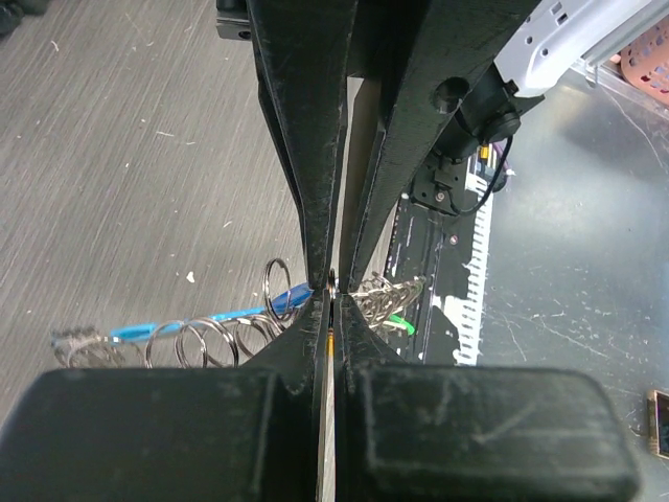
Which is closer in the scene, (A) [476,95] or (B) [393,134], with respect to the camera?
(B) [393,134]

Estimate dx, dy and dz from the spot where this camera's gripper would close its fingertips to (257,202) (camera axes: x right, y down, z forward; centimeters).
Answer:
(-7.9, -7.0, 28.5)

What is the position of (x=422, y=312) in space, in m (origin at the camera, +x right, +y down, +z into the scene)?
(0.099, 0.067, 0.460)

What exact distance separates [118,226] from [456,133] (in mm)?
378

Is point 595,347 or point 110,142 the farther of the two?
point 595,347

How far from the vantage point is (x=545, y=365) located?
49.3 centimetres

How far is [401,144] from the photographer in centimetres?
10.6

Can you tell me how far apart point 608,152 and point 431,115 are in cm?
70.3

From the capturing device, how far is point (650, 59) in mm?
678

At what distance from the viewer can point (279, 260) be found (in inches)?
16.57

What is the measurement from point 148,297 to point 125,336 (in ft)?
0.126

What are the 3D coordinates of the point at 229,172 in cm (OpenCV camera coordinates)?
(-11.2, -8.5, 43.3)

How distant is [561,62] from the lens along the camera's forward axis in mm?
357

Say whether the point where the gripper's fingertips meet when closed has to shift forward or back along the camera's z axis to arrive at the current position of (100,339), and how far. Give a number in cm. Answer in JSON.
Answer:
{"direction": "forward", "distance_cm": 19.3}

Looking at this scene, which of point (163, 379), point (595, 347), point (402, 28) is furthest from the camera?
point (595, 347)

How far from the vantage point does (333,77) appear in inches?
3.49

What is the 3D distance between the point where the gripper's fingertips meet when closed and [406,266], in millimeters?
332

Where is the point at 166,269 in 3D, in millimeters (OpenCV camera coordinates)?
(-159, 16, 386)

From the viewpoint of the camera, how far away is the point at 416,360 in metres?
0.441

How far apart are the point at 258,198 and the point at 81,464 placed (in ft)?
1.371

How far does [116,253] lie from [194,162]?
12.0 centimetres

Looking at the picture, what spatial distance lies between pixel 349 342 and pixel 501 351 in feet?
1.439

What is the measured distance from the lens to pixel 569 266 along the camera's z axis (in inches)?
21.72

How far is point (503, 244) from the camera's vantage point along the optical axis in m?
0.526

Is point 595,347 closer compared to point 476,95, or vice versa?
point 476,95

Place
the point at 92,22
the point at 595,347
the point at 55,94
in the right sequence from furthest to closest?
the point at 595,347 → the point at 92,22 → the point at 55,94

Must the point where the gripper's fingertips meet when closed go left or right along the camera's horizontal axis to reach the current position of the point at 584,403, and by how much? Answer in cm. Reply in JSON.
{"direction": "right", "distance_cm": 2.2}
